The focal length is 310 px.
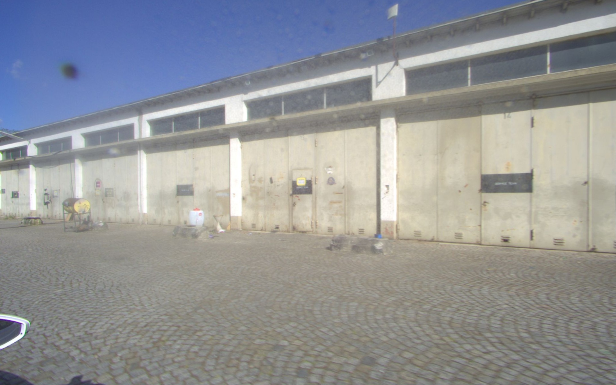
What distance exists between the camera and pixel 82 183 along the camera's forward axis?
1821cm

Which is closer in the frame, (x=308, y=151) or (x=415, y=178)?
(x=415, y=178)

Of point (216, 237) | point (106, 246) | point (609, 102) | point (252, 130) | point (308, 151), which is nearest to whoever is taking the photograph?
point (609, 102)

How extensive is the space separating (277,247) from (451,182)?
16.5ft

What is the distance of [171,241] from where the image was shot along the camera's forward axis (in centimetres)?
944

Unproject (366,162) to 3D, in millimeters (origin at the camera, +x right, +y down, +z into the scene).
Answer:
(1803, -1075, 9764)

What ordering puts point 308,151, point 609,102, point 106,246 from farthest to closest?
point 308,151
point 106,246
point 609,102

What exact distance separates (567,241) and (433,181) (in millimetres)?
3261

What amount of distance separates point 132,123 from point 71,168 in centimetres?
670

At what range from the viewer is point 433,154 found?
346 inches

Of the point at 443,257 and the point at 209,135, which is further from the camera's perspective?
the point at 209,135

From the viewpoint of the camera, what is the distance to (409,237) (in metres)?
9.12

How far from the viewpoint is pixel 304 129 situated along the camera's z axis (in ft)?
35.6

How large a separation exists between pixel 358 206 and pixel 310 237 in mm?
1829

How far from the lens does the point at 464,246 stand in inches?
325

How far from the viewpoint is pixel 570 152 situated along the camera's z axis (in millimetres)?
7325

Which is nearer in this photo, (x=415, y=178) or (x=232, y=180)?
(x=415, y=178)

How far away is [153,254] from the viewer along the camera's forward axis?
7662 millimetres

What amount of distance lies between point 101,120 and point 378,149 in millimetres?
15374

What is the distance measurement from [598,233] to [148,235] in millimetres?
12696

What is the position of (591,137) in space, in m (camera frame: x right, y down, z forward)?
(6.41, -1.32, 7.14)

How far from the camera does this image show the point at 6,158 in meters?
24.0

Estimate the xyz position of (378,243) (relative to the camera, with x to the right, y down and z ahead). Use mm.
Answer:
(1580, 969, 7124)
